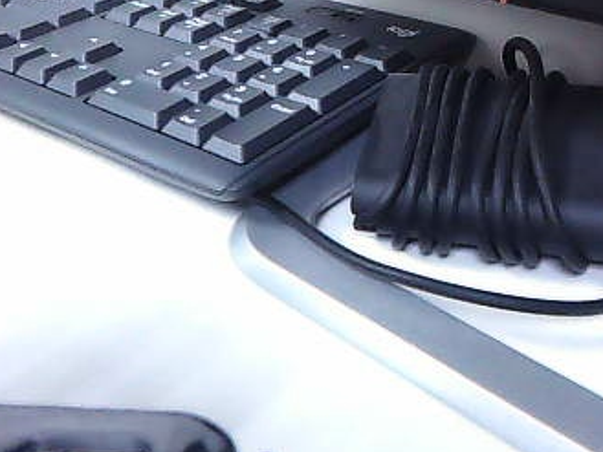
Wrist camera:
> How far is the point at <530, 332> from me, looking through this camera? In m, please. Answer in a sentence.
The distance between the lens and the point at <530, 332> is 0.223 m.
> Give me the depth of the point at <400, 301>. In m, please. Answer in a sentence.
The point at <400, 301> is at a depth of 0.231 m.
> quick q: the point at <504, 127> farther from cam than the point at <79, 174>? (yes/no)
No
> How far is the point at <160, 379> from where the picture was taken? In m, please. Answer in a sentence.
In this image, the depth of the point at <160, 379> is roughly 0.222 m.
